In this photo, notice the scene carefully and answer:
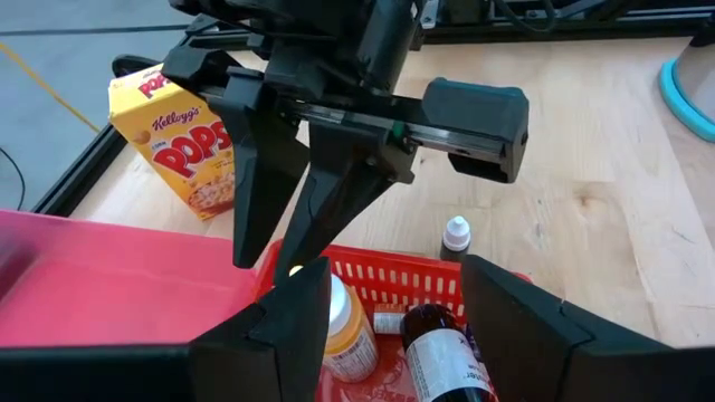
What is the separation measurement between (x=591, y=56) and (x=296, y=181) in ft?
1.165

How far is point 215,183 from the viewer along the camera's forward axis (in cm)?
29.3

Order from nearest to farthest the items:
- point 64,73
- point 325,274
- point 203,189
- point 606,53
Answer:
1. point 325,274
2. point 203,189
3. point 606,53
4. point 64,73

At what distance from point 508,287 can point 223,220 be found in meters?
0.280

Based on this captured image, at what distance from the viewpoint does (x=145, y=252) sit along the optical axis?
0.262 metres

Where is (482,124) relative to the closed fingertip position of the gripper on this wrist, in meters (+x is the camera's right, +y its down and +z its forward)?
(0.028, -0.044, 0.003)

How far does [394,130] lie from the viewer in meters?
0.140

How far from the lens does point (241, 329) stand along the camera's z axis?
63 mm

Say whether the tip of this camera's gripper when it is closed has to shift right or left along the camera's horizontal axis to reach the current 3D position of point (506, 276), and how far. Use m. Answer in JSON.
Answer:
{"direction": "right", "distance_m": 0.026}

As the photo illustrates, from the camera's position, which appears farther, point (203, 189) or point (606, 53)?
point (606, 53)

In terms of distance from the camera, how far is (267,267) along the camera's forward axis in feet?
0.707

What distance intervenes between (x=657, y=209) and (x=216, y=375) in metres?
0.320

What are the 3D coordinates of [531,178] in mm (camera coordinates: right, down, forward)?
(139, -22, 294)

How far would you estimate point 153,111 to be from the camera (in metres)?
0.233

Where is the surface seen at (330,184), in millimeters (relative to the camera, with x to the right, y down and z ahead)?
(-12, -8, 149)

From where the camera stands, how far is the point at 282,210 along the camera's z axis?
0.616 ft

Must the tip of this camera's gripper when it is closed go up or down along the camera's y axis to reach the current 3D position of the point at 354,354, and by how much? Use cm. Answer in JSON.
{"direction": "down", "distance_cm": 5.5}

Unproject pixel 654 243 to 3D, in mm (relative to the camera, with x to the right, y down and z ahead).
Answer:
(201, 27, 245)

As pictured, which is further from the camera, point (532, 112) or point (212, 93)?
point (532, 112)

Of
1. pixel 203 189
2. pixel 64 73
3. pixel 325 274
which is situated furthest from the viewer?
pixel 64 73

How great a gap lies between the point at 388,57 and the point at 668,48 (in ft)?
1.219

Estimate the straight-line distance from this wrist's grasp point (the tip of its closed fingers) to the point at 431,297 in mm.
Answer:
117

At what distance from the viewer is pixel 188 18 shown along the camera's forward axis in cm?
260.8

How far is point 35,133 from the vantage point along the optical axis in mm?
1972

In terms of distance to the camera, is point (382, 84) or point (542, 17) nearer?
point (382, 84)

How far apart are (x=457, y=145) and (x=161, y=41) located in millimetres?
2916

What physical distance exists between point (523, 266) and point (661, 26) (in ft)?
1.036
